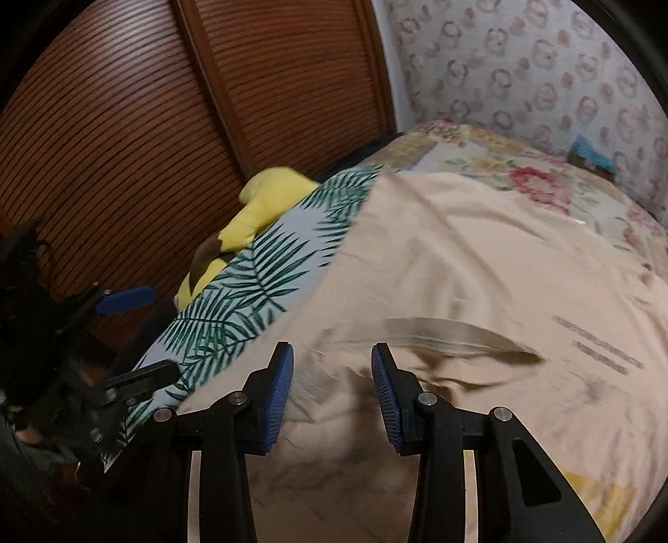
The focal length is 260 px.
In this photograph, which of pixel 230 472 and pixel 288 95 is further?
pixel 288 95

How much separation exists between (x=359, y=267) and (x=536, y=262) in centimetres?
16.8

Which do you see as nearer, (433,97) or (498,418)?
(498,418)

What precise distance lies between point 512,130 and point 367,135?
1.207m

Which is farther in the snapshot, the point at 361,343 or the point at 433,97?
the point at 433,97

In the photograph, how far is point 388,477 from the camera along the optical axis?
117 millimetres

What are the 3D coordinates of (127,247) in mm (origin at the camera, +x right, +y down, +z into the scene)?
(-519, -104, 521)

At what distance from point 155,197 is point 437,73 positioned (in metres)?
1.986

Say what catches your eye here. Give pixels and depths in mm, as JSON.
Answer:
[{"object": "pink shirt", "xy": [438, 260], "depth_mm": 204}, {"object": "bed", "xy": [521, 167], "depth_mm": 726}]

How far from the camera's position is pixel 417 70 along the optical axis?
1.409 m

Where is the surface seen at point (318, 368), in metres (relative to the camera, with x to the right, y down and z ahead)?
(-0.008, 0.053, 0.171)

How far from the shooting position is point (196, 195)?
0.616m

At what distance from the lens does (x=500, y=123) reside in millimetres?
1282

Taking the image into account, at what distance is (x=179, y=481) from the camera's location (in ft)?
0.165

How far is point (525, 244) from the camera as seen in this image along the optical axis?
19.9 centimetres

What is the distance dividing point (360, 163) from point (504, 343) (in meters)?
0.793

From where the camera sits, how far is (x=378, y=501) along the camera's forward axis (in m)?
0.111

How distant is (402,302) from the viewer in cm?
19.1
